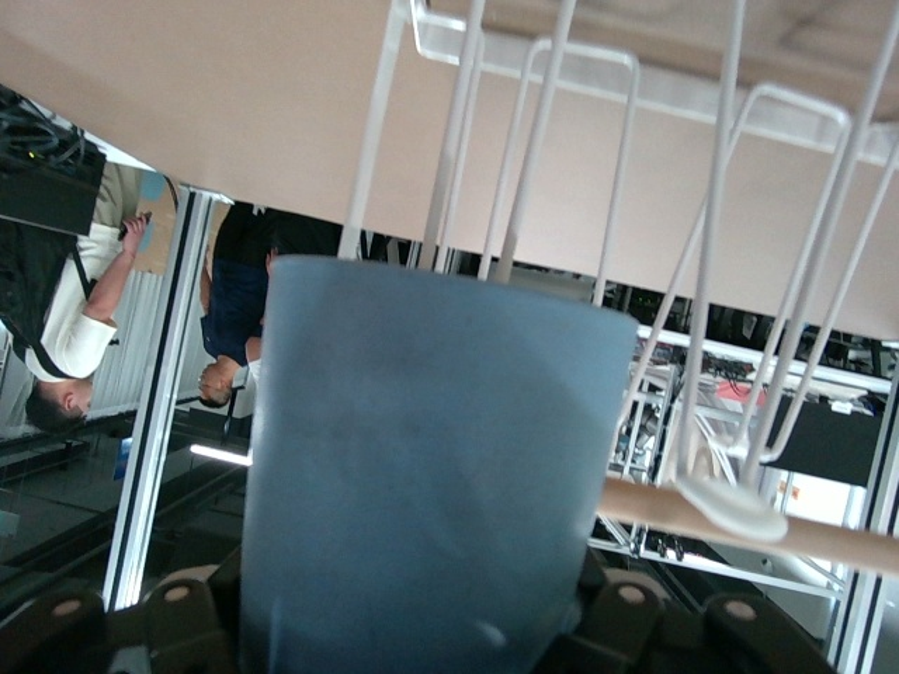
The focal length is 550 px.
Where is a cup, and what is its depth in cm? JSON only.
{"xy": [436, 465], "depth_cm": 8.9}
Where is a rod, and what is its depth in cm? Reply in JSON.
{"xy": [828, 541], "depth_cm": 15.3}
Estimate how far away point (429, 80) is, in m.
0.29
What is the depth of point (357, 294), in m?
0.09
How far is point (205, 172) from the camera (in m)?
0.69
